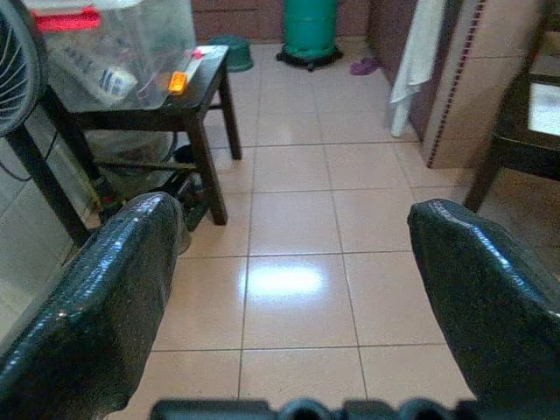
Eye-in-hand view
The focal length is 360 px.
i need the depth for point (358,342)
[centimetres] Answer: Approx. 83.5 centimetres
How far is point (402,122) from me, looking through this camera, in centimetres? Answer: Approx. 134.4 centimetres
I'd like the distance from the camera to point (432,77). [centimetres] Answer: Approx. 119.6 centimetres
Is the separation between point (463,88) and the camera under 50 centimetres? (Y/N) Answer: N
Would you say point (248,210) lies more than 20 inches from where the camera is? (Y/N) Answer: Y
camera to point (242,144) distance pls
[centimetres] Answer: Approx. 139.7 centimetres
